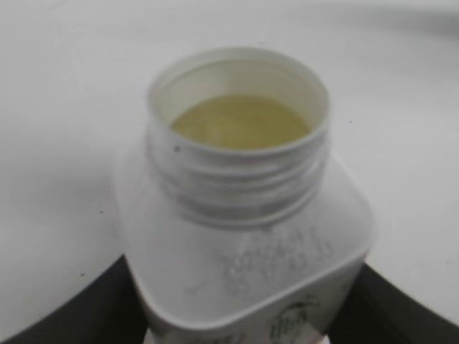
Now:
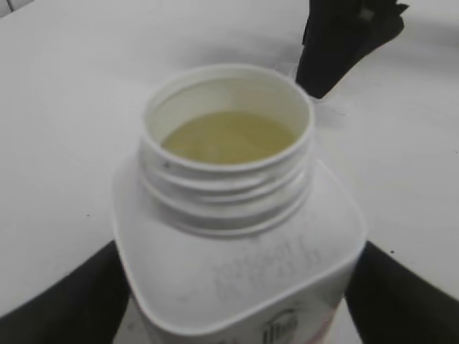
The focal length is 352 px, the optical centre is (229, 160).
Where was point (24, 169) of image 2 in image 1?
out of view
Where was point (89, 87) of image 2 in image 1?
out of view
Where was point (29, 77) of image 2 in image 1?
out of view
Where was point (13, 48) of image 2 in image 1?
out of view
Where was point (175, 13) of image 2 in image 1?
[73, 13]
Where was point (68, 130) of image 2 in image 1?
out of view
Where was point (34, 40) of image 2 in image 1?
out of view
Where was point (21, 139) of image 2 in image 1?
out of view
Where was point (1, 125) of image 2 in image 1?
out of view
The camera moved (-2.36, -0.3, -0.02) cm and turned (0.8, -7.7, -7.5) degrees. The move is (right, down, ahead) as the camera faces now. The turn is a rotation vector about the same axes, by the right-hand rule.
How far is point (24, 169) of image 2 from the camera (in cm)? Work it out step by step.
Match in image 1: out of view, so can't triangulate
Depth ≈ 19.8 cm
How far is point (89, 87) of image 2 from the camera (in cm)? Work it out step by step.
Match in image 1: out of view, so can't triangulate
Depth ≈ 24.2 cm
